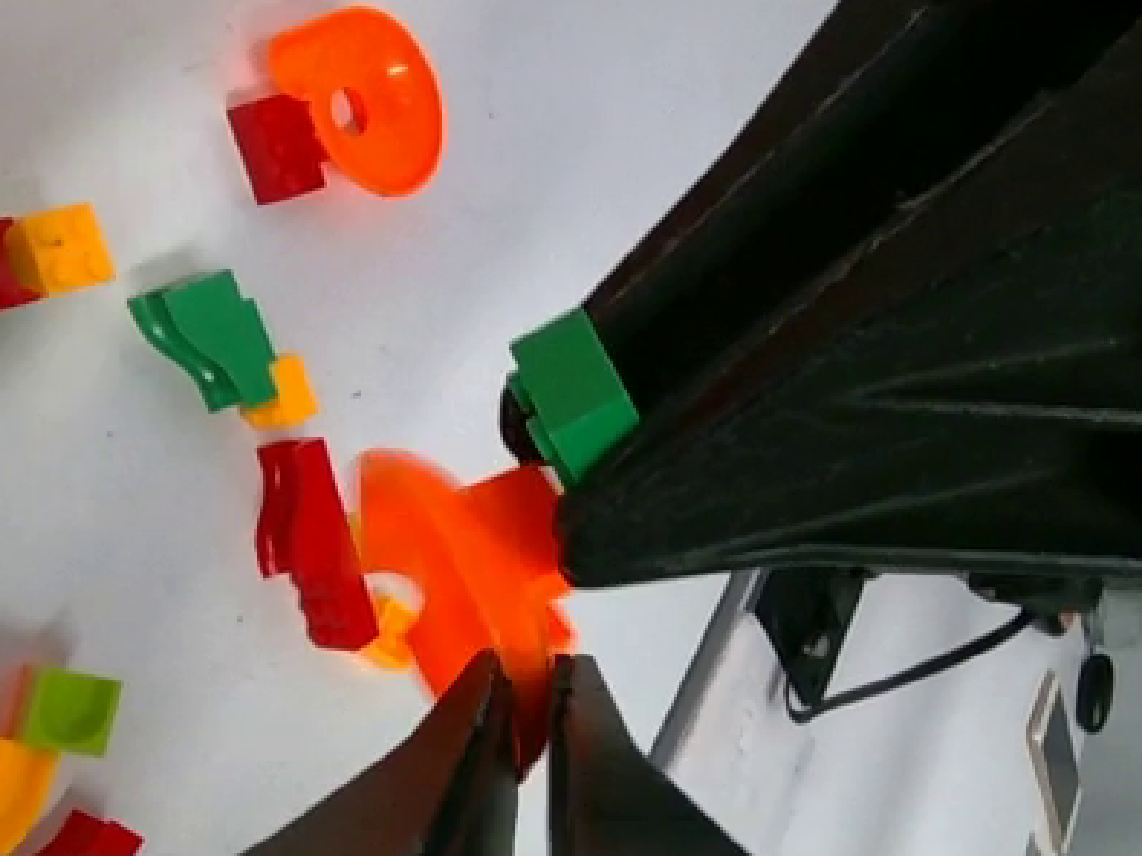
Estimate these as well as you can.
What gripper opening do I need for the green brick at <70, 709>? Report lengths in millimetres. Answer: approx. 17 mm
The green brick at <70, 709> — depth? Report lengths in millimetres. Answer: approx. 225 mm
